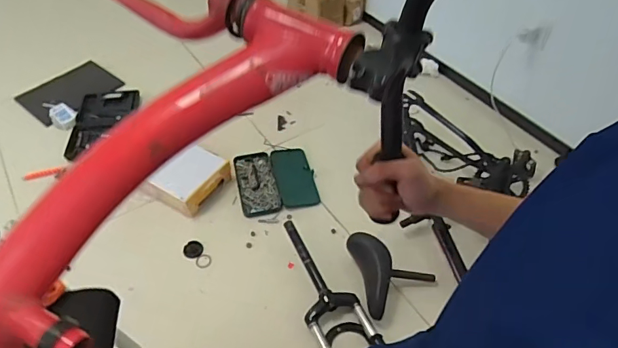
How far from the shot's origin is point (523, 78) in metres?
1.419

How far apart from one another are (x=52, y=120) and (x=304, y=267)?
3.635ft

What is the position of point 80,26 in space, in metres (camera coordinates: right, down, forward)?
(-0.929, -0.598, 1.865)

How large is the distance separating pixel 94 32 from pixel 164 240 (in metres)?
1.060

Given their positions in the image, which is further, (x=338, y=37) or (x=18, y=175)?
(x=18, y=175)

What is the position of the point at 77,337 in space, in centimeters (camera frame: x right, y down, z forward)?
(-16.7, 11.7, 33.1)

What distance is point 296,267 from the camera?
50.41 inches

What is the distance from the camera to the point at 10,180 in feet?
4.997

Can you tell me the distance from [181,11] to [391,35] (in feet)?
7.036

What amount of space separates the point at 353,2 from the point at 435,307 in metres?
1.370

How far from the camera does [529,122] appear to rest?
5.034 ft

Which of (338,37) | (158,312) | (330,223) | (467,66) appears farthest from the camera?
(467,66)

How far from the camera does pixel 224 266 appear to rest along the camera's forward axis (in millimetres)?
1302

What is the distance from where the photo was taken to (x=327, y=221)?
1.359 meters

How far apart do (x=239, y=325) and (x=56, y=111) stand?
107.5cm

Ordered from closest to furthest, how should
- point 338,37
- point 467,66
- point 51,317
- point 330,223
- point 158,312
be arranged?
1. point 51,317
2. point 338,37
3. point 158,312
4. point 330,223
5. point 467,66

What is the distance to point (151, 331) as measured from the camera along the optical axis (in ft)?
3.929

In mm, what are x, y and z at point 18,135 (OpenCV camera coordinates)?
(-1048, -139, 1654)

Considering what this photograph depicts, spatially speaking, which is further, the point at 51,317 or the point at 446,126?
the point at 446,126

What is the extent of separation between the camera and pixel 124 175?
1.230 feet

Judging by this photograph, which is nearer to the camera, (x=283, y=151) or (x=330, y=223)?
(x=330, y=223)

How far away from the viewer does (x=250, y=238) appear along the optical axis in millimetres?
1340

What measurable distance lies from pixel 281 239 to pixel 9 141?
3.541 ft
